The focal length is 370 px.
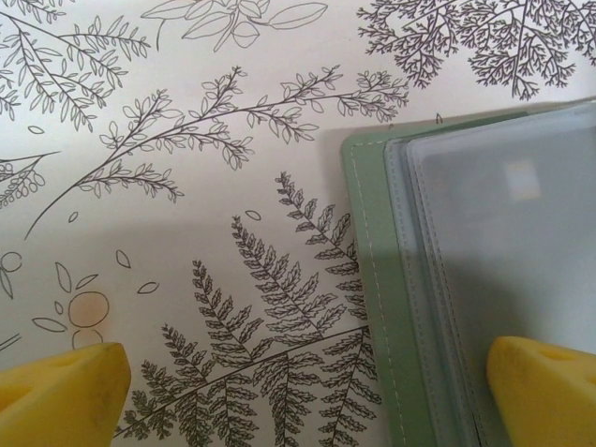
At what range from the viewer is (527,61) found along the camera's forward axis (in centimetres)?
11.6

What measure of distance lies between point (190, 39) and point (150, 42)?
1.4cm

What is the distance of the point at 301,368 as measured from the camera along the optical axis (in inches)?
4.14

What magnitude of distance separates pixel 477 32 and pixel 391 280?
8.7cm

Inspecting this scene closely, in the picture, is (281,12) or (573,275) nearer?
(573,275)

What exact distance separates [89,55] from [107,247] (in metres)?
0.068

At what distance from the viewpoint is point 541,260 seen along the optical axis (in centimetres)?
10.2

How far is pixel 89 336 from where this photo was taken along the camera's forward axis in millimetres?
110

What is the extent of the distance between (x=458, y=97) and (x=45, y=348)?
15.0cm

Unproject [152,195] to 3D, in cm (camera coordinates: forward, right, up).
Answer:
(11.6, -4.6, 0.9)

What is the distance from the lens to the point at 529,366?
0.077 metres

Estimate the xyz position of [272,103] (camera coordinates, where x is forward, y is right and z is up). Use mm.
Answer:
(119, -8, 39)

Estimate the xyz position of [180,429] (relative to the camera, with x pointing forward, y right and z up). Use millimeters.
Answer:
(104, -34, -59)

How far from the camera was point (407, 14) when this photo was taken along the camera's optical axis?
0.122 meters

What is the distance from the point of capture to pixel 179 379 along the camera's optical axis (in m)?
0.107

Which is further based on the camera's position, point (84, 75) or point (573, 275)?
point (84, 75)

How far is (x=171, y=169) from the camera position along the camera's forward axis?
117 mm

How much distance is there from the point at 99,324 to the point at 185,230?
3.8 cm

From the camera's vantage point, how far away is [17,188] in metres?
0.119

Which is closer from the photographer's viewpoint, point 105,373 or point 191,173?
point 105,373

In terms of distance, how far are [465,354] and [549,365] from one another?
2.8cm
